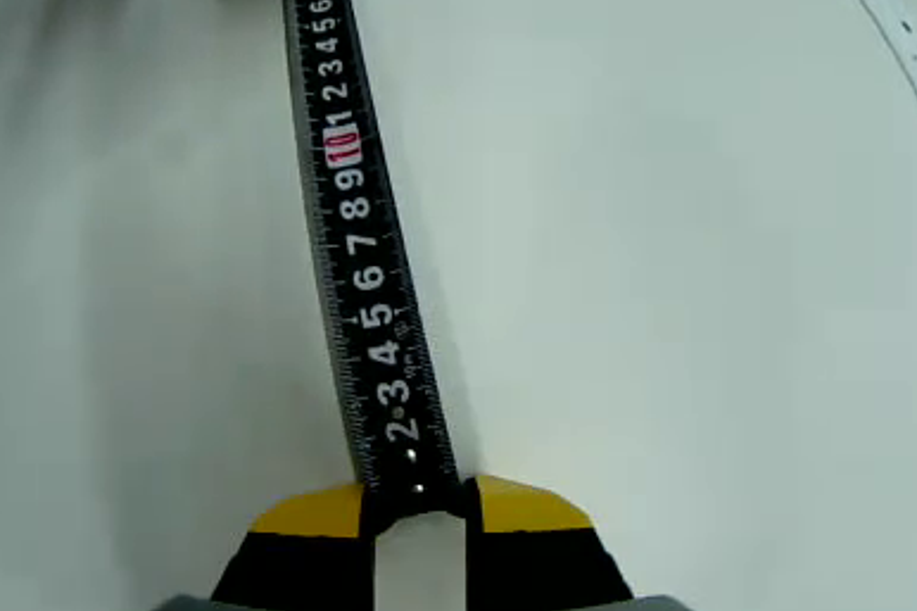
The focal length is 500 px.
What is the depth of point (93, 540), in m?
0.12
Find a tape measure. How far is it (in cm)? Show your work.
Location: (378, 348)
Edges: (311, 246), (399, 226)
Span in the image = √((399 − 311)² + (246 − 226)²) = 90 px
Actual span ≈ 2.3 cm
Depth = focal length × actual span / span in the image = 500 × 2.3 / 90 = 12.8 cm
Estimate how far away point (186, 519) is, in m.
0.12
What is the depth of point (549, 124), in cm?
15.6
